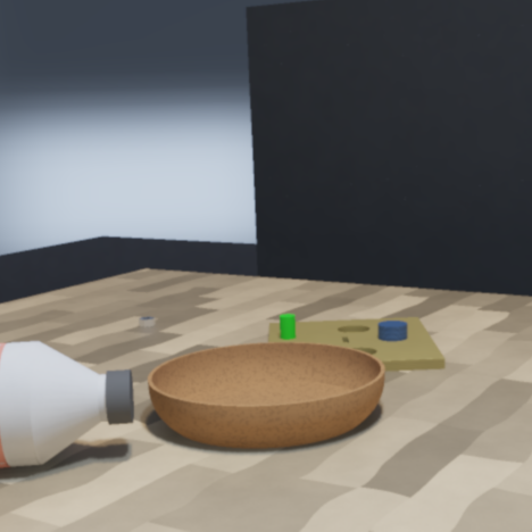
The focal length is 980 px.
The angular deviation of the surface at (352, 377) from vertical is 28 deg.
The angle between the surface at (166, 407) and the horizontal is 82 deg.
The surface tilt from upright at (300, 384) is 88 deg.
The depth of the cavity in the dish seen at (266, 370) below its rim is 2.4 cm.
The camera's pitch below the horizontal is 9 deg.
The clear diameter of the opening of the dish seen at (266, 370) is 14.2 cm.
